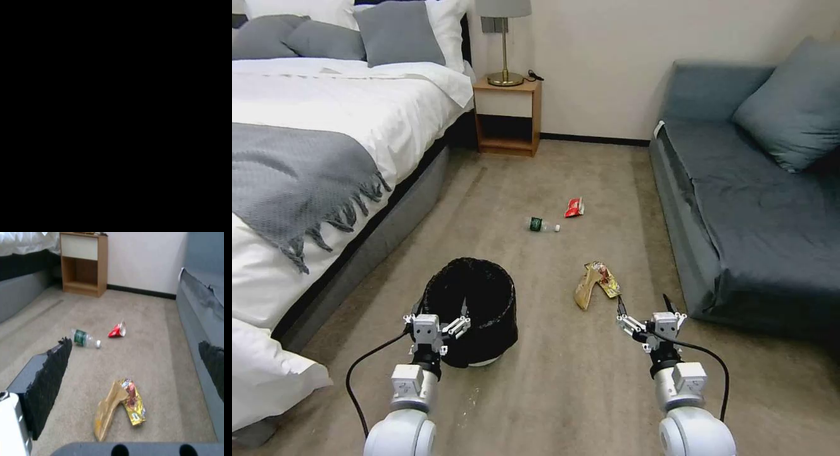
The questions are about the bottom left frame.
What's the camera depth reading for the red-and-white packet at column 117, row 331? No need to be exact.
38 in
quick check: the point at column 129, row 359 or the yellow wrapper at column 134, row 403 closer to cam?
the yellow wrapper at column 134, row 403
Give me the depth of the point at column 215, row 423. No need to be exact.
20 in
